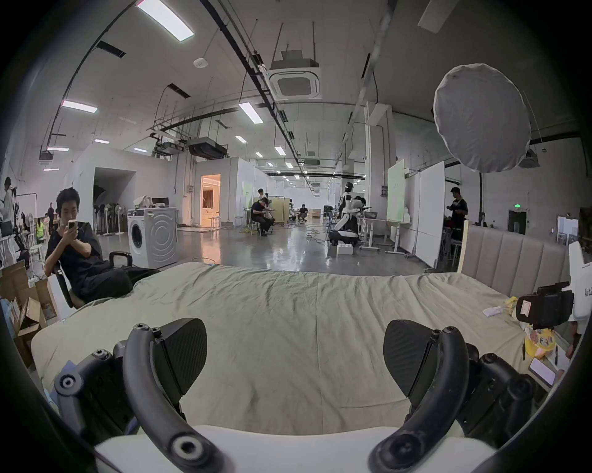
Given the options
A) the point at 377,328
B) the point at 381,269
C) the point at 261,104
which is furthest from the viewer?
the point at 261,104

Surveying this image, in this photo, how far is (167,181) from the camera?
19.930 ft

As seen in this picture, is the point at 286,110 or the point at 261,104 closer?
the point at 261,104

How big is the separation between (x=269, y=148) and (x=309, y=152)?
6.114 ft

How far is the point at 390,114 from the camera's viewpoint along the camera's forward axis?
4.915 meters

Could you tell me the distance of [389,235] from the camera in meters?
5.197

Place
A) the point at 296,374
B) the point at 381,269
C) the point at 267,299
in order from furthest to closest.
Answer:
the point at 381,269 → the point at 267,299 → the point at 296,374

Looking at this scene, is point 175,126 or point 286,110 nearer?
point 175,126

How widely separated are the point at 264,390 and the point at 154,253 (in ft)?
7.936

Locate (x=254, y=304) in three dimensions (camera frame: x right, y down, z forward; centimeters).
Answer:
(-15.5, 25.3, 61.9)

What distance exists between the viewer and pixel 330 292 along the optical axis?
750 mm

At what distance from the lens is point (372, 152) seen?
5.309 meters

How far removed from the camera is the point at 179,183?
6.131m

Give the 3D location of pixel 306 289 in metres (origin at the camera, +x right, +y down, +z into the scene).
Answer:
(0.048, 0.238, 0.781)

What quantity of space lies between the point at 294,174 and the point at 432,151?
6.200 meters

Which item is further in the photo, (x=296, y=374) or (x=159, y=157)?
(x=159, y=157)

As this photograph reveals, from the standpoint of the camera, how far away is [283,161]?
7.578m

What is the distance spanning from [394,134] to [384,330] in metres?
7.458

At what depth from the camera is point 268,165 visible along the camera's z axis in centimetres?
767.9

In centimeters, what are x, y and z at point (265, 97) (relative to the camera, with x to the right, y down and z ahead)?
(-73.7, -338.7, 333.3)

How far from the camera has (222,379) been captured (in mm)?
277

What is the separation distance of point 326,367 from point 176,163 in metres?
8.474

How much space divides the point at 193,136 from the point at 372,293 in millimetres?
8156
